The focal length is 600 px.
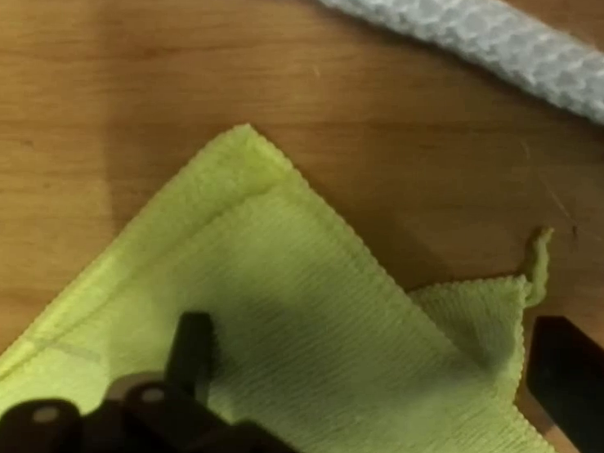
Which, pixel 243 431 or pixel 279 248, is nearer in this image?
pixel 243 431

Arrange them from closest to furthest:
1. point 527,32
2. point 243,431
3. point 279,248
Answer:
point 243,431, point 527,32, point 279,248

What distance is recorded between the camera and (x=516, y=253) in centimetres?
16.0

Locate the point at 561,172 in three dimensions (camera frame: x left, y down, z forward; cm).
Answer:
(-6.2, -1.3, 15.0)

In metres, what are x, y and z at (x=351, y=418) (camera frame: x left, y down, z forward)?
(-0.013, 0.053, 0.166)

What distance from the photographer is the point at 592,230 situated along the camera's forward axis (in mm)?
157

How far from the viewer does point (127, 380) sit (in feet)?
0.51

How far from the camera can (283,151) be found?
0.481ft

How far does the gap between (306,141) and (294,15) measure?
0.094 ft

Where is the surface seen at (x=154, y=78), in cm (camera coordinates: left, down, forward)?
(3.5, -3.4, 13.9)

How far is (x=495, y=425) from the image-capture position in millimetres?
166

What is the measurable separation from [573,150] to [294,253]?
0.07 metres

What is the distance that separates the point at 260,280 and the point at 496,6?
81 millimetres

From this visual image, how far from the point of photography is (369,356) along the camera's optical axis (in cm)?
15.9

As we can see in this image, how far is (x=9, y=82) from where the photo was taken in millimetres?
140

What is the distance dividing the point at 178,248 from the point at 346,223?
0.04 m

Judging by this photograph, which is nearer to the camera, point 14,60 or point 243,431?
point 243,431

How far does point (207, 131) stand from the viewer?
14.5 cm

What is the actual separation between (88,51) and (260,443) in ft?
0.32

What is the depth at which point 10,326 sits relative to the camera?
6.75 inches

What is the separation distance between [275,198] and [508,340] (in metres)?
0.07

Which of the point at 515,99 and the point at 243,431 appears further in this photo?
the point at 515,99

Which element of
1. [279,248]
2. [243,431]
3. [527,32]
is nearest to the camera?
[243,431]
